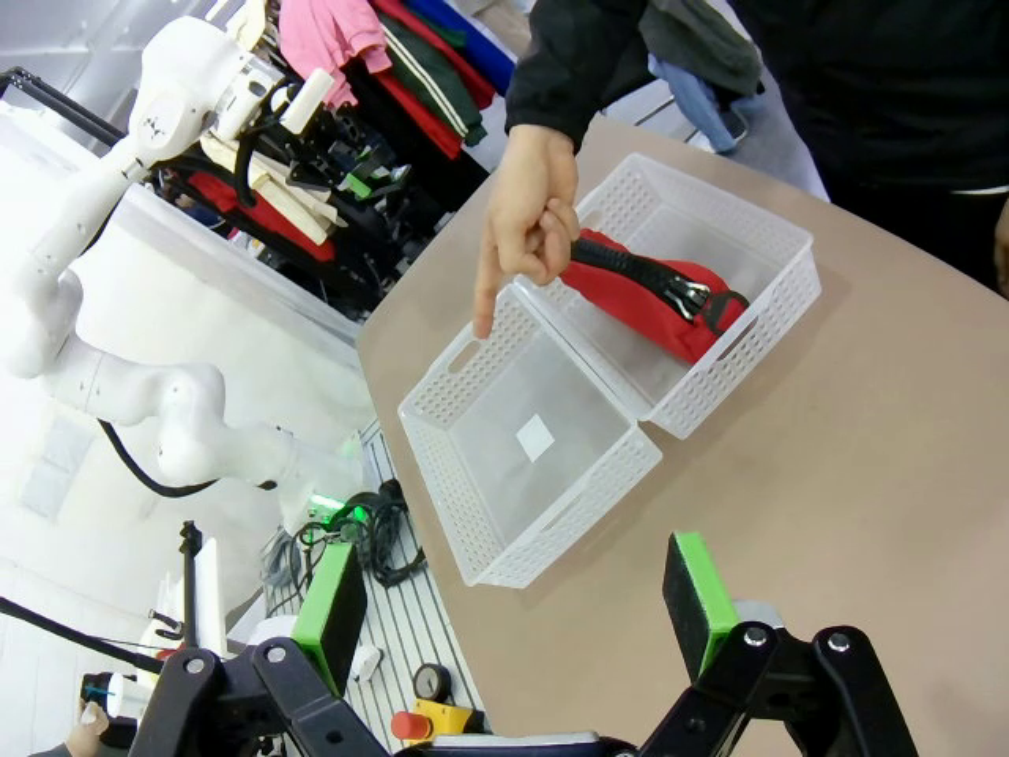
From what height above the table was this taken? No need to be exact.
The camera is at 44 centimetres.

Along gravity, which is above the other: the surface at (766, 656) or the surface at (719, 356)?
The surface at (766, 656) is higher.

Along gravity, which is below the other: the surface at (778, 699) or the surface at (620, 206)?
It's the surface at (620, 206).

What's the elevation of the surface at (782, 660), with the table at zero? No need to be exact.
Its height is 33 centimetres.

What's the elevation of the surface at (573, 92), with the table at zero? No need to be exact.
It's 24 centimetres up.

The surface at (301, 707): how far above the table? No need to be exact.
Its height is 39 centimetres.

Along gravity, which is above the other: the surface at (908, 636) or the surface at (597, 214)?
The surface at (597, 214) is higher.

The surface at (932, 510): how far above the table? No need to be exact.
Its height is 0 centimetres.

